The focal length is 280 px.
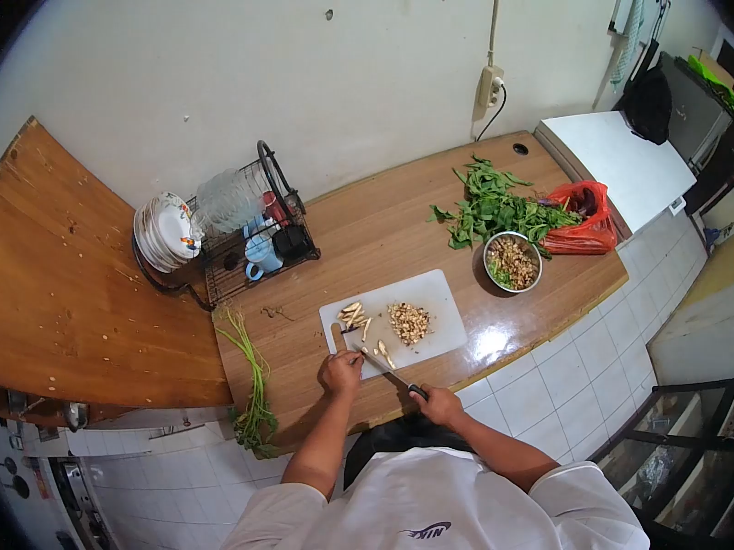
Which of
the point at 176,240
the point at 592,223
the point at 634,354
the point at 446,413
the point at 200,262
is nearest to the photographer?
the point at 446,413

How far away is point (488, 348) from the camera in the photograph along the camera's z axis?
701 millimetres

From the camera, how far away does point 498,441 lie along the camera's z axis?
16.76 inches

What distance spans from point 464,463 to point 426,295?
0.463m

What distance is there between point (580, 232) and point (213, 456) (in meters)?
2.147

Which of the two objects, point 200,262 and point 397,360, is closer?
point 397,360

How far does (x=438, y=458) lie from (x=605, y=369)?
1.516 meters

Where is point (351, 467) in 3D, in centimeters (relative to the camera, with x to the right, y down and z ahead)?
(-4.3, 47.9, 58.2)

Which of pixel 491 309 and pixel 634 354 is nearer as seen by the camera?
pixel 491 309

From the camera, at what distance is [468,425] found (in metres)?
0.493

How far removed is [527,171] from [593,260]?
40.6cm

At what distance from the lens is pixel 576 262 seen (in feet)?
2.375

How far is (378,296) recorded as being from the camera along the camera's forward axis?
78.6 cm

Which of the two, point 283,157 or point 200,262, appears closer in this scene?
point 283,157

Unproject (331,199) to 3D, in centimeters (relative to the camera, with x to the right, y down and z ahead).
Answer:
(-11.8, -25.1, 91.1)

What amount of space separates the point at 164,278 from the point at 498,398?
1.527 m

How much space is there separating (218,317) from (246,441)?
1.341 feet

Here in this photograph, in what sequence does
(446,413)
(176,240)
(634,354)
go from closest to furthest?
1. (446,413)
2. (176,240)
3. (634,354)

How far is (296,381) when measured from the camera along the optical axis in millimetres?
738

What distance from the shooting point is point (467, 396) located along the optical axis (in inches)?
51.20

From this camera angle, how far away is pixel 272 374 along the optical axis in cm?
75.4

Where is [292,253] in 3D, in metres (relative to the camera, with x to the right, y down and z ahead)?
(-0.207, -0.059, 0.761)

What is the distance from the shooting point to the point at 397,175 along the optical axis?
0.920 metres
